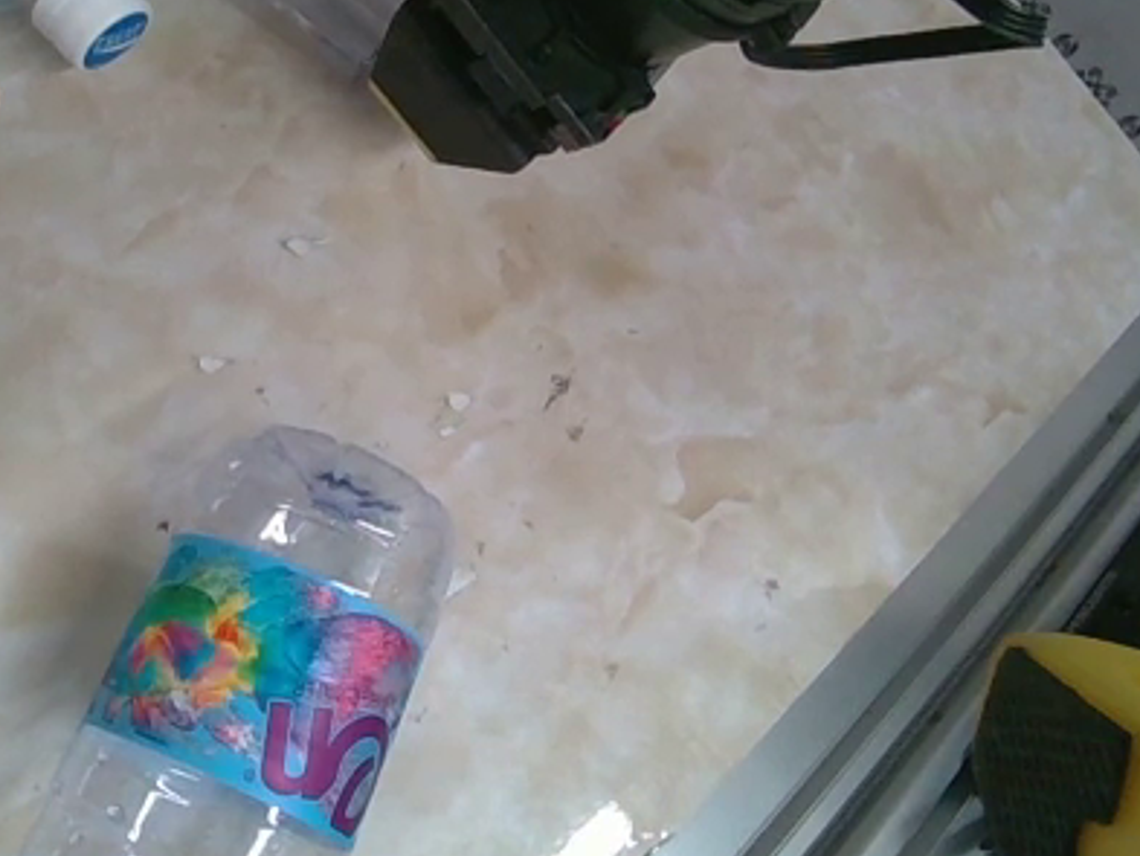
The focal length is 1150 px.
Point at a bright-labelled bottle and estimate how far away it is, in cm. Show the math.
Location: (213, 784)
Opposite edges: (109, 668), (372, 790)
Apparent size = sqrt((372 - 109)**2 + (790 - 668)**2) = 290 px
Physical size ~ 6.5 cm
Depth = focal length * physical size / apparent size = 1150 * 6.5 / 290 = 25.8 cm
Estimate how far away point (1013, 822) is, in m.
0.09
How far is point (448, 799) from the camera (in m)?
0.32
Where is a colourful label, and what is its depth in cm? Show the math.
Location: (253, 668)
Opposite edges: (138, 615), (390, 741)
Apparent size = sqrt((390 - 138)**2 + (741 - 615)**2) = 282 px
Physical size ~ 6.4 cm
Depth = focal length * physical size / apparent size = 1150 * 6.4 / 282 = 26.1 cm
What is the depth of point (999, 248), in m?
0.51
